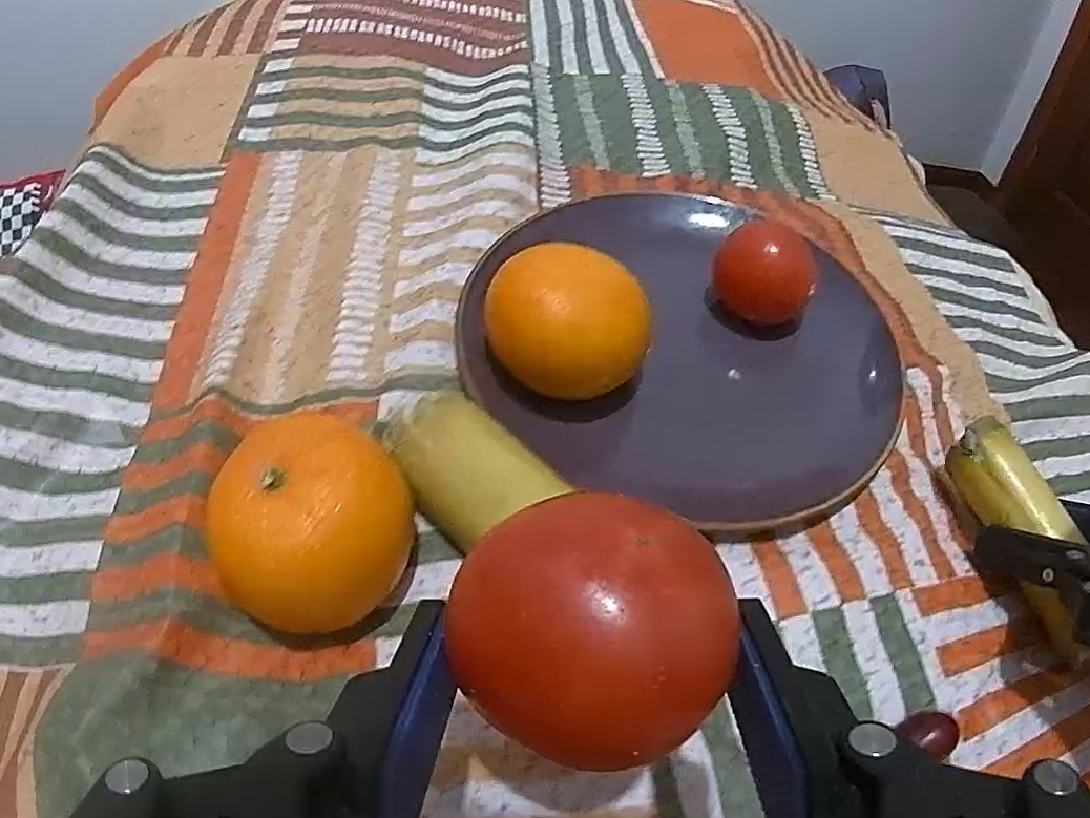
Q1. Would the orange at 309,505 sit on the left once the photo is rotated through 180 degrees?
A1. No.

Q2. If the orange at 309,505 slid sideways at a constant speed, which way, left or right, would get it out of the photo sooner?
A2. Left.

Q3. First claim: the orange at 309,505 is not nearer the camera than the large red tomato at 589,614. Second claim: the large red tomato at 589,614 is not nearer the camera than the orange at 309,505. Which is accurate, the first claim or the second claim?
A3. The first claim.

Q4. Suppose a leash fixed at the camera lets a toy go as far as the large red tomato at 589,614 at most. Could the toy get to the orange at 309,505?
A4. No.

